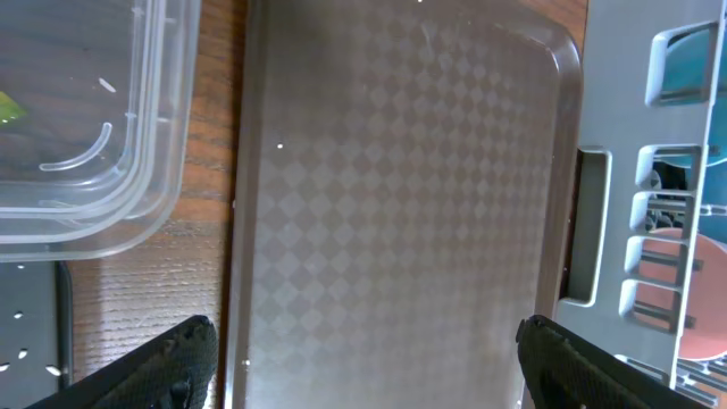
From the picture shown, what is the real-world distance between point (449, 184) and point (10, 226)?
0.244m

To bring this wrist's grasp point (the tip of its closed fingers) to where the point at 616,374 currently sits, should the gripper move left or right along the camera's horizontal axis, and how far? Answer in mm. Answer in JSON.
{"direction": "right", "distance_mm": 44}

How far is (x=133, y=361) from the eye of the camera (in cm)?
6.8

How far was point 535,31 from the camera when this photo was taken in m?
0.310

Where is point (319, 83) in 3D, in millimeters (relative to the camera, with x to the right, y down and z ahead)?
(-27, -71, 214)

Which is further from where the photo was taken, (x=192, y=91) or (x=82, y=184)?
(x=192, y=91)

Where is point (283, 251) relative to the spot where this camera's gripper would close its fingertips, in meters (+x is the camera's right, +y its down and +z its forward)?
(-0.047, -0.007, 0.118)

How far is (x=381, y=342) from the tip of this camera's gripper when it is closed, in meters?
0.175

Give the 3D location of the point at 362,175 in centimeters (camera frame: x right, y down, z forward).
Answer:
(-0.2, -1.9, 23.6)

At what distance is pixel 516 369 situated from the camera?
348 mm

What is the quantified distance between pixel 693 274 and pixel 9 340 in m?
0.473

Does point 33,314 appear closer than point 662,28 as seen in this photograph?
Yes

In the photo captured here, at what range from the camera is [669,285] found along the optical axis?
0.302 metres

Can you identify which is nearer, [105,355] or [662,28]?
[105,355]

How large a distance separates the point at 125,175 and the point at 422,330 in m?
0.216

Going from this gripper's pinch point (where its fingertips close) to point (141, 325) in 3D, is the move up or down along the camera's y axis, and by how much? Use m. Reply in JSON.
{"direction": "down", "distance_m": 0.025}

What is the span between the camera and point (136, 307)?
0.584ft

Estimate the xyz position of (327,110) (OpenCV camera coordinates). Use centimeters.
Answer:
(-2.3, -5.6, 21.9)

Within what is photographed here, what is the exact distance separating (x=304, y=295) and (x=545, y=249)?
24.4 cm

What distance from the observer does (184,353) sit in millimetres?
81

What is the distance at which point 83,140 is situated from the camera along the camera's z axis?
0.513 feet

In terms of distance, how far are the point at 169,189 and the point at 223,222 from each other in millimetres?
31

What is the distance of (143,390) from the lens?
0.220 feet

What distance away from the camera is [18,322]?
153mm

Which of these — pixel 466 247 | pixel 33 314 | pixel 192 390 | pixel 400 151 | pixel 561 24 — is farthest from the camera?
pixel 561 24

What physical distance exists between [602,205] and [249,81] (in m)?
0.327

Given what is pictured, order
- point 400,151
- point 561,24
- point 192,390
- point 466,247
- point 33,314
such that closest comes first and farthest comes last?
point 192,390 → point 33,314 → point 400,151 → point 466,247 → point 561,24
